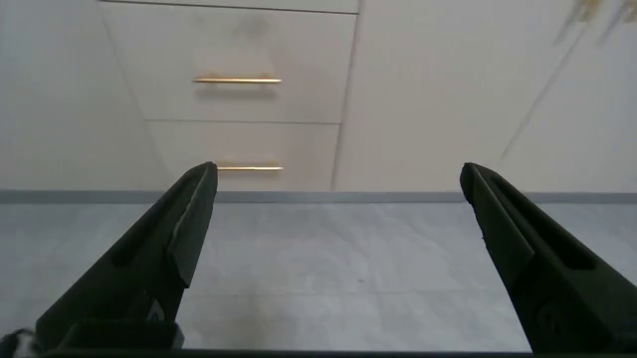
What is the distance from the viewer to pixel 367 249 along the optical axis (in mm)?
894

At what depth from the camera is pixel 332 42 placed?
0.58 m

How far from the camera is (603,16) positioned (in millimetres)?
568

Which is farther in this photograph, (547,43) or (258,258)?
(258,258)

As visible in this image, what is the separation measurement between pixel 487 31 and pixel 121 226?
97.3 centimetres

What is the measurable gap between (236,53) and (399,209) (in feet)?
2.15

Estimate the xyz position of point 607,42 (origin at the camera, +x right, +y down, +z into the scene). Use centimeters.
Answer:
(54.1, -25.7, 60.4)

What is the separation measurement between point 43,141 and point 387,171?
796 mm

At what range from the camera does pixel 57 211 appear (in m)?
0.91

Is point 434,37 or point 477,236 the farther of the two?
point 477,236

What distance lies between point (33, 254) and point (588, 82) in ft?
4.41

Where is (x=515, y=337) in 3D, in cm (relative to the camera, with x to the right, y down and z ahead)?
(46.5, 37.3, 76.1)

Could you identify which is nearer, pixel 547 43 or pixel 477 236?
pixel 547 43

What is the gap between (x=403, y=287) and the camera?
0.83 m

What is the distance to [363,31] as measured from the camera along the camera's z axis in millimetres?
570

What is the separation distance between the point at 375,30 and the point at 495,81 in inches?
10.95

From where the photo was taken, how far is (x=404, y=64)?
621 millimetres

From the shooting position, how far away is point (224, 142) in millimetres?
733

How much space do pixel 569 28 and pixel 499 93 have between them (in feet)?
0.51

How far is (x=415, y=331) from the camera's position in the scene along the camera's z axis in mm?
756

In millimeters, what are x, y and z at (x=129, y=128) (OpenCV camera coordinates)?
(-398, -107, 685)
